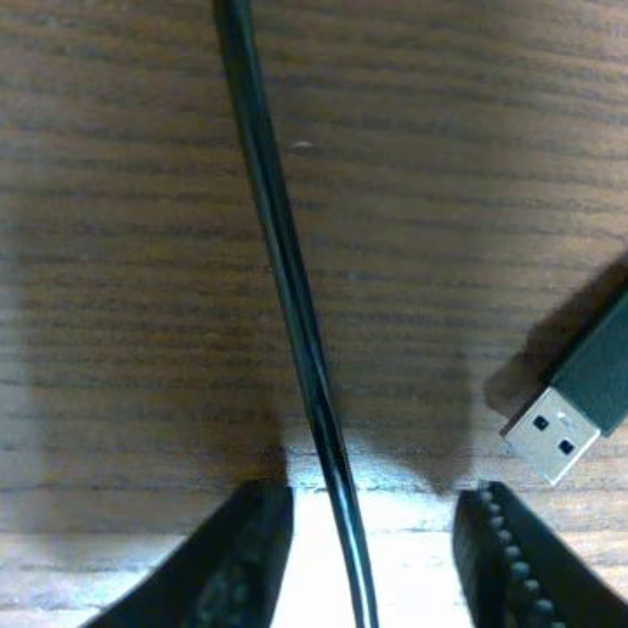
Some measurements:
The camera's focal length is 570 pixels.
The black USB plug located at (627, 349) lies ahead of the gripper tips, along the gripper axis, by 0.5 in.
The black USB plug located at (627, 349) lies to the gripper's right.
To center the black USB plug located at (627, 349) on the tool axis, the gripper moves 1.7 in right and 1.0 in up.
